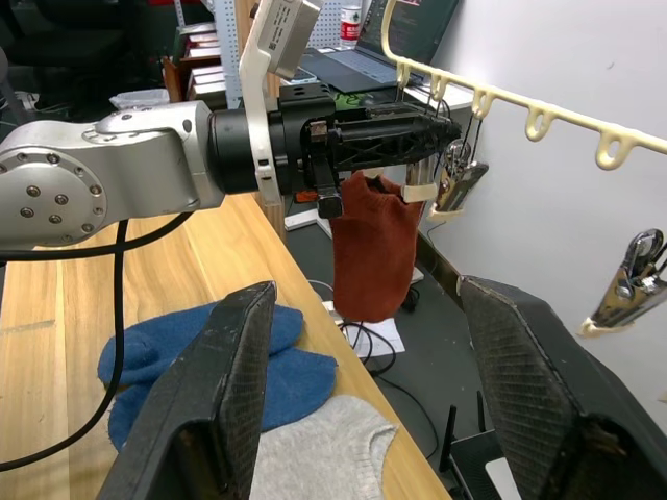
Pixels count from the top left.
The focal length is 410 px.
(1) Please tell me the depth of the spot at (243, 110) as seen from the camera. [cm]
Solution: About 23.1 cm
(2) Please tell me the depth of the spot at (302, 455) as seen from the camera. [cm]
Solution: About 31.6 cm
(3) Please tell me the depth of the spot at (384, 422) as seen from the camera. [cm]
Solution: About 34.2 cm
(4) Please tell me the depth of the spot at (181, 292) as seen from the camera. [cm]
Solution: About 45.0 cm
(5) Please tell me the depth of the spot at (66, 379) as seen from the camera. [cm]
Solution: About 35.5 cm
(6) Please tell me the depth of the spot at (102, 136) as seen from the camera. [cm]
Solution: About 20.3 cm
